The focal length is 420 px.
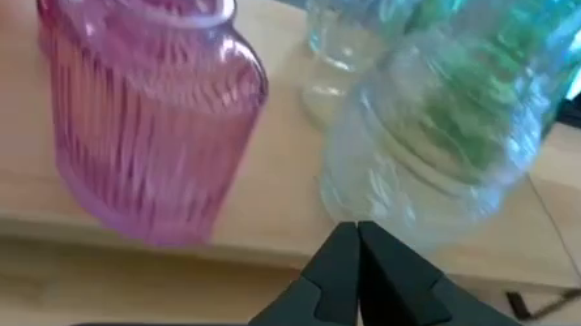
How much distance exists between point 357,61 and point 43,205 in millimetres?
178

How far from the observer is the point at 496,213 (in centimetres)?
23.3

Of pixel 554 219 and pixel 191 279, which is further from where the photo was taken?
pixel 554 219

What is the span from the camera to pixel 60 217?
14.5cm

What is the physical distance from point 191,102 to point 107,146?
30mm

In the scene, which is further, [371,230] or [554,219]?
[554,219]

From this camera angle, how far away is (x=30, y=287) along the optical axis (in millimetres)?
168

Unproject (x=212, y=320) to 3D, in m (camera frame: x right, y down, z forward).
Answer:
(-0.033, 0.067, 0.182)

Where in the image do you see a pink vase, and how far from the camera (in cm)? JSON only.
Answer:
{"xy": [148, 121], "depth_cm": 11.6}

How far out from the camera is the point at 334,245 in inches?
3.44

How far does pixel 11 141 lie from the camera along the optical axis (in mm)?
157

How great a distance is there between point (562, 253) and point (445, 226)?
12.7 cm

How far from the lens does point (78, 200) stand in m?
0.148

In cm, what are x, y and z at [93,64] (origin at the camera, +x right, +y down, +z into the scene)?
(-4.9, -2.5, 10.9)

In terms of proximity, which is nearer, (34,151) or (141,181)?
(141,181)

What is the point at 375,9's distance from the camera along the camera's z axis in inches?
8.94

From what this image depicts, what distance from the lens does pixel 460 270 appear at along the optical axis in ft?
0.640

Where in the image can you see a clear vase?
(455, 121)

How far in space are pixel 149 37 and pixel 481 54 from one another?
3.89 inches
